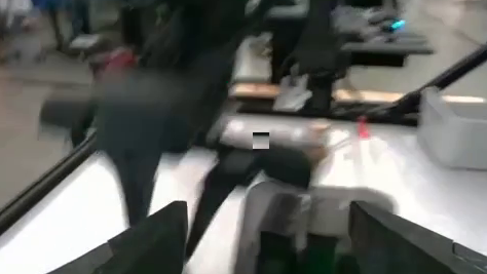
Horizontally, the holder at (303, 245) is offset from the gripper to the right.
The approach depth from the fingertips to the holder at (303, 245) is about 135 millimeters.
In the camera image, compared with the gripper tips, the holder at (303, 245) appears lower.
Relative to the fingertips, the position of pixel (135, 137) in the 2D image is higher.
